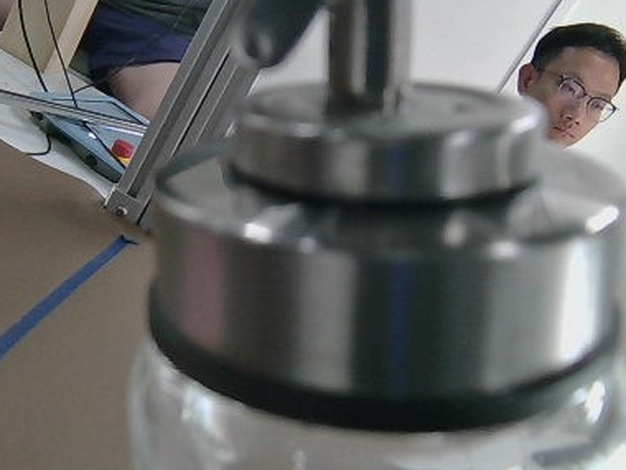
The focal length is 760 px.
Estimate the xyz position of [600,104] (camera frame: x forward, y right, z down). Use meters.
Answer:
(1.524, 0.563, -0.255)

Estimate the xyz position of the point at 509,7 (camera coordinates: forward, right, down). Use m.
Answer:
(2.416, 0.612, -0.708)

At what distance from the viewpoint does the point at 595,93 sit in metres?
1.512

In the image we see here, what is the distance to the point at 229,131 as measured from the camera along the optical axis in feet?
2.033

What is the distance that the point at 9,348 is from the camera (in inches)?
17.21

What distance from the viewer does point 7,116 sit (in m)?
0.981

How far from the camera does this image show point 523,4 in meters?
2.410

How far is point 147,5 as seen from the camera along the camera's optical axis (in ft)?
5.111

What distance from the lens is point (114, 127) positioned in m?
1.074

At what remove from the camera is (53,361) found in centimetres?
44.9

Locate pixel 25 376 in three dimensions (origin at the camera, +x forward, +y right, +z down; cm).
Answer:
(42.3, -16.2, 8.0)

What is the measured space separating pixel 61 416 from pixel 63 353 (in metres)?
0.059

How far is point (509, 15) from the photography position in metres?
2.423

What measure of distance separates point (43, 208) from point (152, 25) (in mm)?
1039
